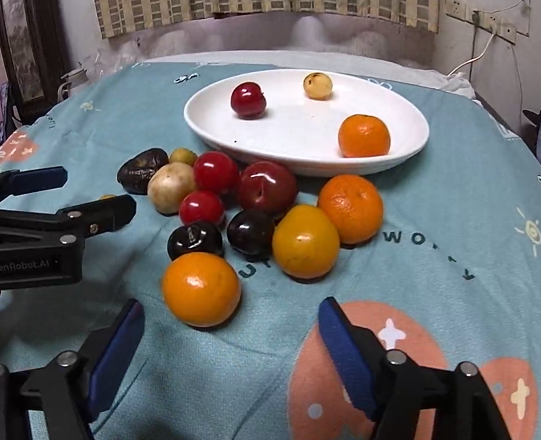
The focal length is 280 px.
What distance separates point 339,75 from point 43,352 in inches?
17.13

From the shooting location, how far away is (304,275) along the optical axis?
5.68 inches

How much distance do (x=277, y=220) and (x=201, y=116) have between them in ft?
0.532

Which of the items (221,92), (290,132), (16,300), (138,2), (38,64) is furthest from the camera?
(38,64)

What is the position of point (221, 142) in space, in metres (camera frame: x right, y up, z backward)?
(-0.035, 0.058, -0.198)

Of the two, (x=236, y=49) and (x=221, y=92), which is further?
(x=236, y=49)

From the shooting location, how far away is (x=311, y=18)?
0.850 m

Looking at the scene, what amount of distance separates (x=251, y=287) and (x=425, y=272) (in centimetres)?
10.7

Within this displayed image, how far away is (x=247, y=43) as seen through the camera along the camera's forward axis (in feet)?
3.225

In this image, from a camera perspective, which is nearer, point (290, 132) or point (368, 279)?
point (368, 279)

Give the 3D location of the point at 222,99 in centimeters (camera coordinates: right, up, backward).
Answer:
(-5.5, 14.9, -31.6)

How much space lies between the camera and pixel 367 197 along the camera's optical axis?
16.3 cm

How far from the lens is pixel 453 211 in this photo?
0.184m

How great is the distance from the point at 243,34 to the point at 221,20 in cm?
11.5

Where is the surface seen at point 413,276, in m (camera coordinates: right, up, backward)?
(0.087, -0.033, -0.149)

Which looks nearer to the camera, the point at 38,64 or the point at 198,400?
the point at 198,400

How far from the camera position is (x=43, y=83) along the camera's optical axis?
3.323 feet

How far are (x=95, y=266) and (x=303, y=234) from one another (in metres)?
0.140

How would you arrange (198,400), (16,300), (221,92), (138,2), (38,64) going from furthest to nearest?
(38,64) > (138,2) > (221,92) > (16,300) > (198,400)

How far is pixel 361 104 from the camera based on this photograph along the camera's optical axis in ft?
1.046

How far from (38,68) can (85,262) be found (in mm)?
1638

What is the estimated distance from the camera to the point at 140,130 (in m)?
0.305

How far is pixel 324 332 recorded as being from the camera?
0.372ft
